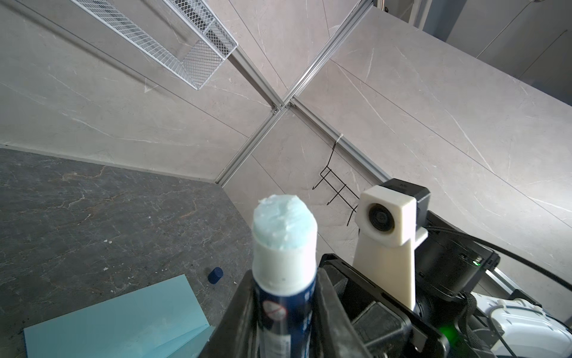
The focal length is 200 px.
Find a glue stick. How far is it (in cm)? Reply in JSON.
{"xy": [284, 228], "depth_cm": 6.6}
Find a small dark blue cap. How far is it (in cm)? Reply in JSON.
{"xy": [215, 275], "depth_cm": 45.8}
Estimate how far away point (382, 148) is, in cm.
70.5
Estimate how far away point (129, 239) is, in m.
0.397
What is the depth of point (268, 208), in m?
0.073
